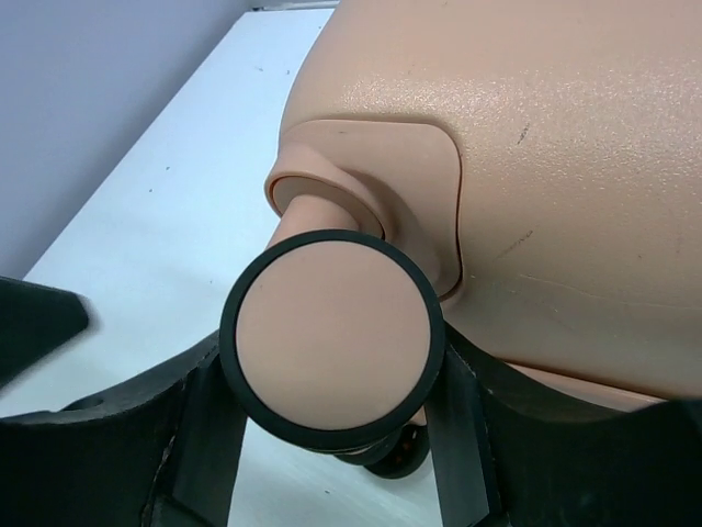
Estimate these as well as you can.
Relative to the surface at (370, 247), how far back does the surface at (85, 81) sit? A rough figure will do. Reply in plain English.
=> Taking the surface at (370, 247) as the reference, the surface at (85, 81) is farther away by 43 centimetres.
What distance separates the surface at (85, 81) from the surface at (93, 24)? A rough figure will do. Reply in plain English.
=> The 3D distance between the surface at (85, 81) and the surface at (93, 24) comes to 7 centimetres.
Estimate depth: the surface at (225, 161). A rough figure will do. Reply in plain English.
=> Relative to the camera, the surface at (225, 161) sits at a depth of 51 centimetres.
Is the surface at (443, 490) more distant from the camera than 19 centimetres? (yes/no)
=> no
Which is the far one, the surface at (426, 333) or the surface at (43, 21)? Reply in plain English.
=> Between the surface at (426, 333) and the surface at (43, 21), the one lying at greater depth is the surface at (43, 21).
Quick one: depth of the surface at (93, 24)? A rough figure will do. Reply in plain English.
=> The estimated depth of the surface at (93, 24) from the camera is 54 centimetres.
What's the straight distance from the surface at (426, 333) over to the surface at (225, 161)? A rough figure will do. Reply in plain English.
=> Taking depth into account, the surface at (426, 333) and the surface at (225, 161) are 46 centimetres apart.
